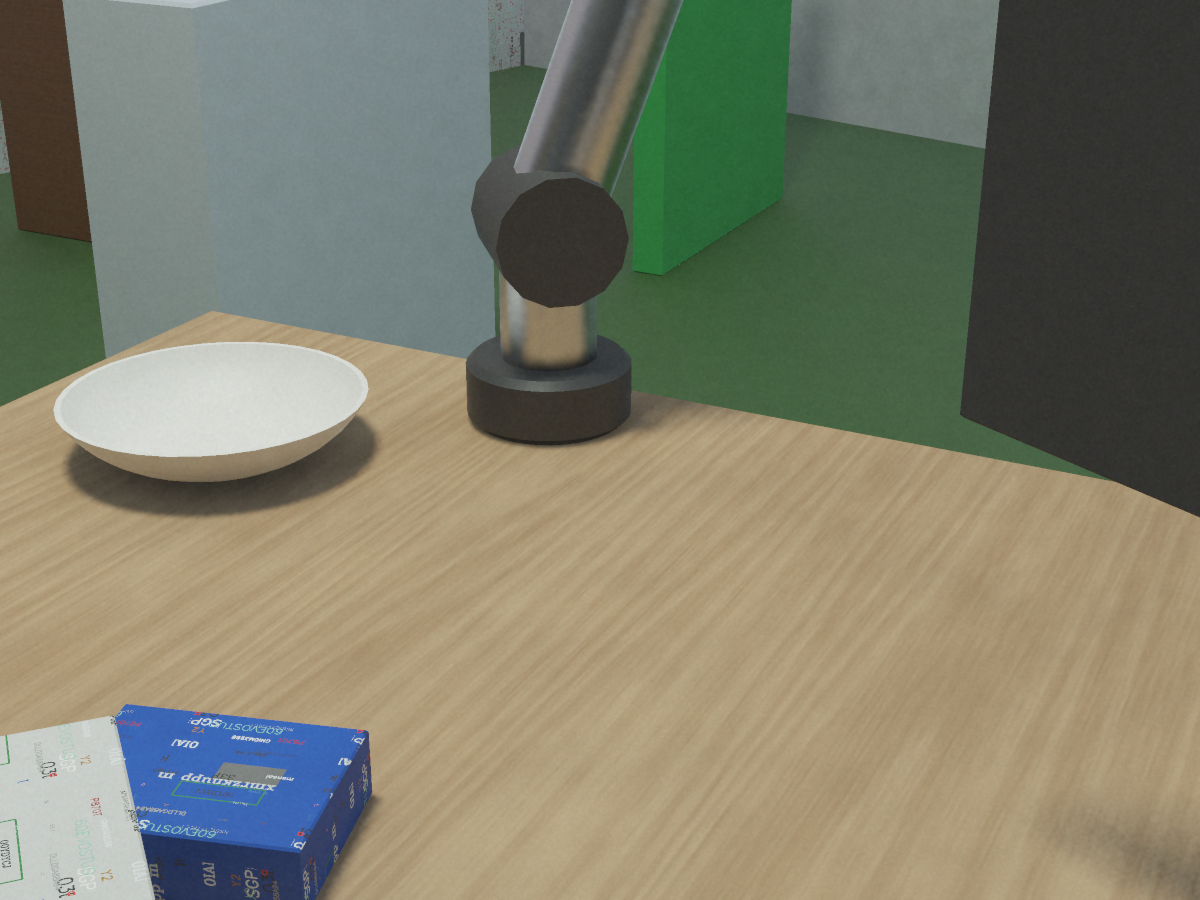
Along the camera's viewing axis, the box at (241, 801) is 0.54 m out.
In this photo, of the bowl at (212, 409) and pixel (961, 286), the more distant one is pixel (961, 286).
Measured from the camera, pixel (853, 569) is 0.75 m away.
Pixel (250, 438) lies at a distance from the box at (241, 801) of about 0.35 m.
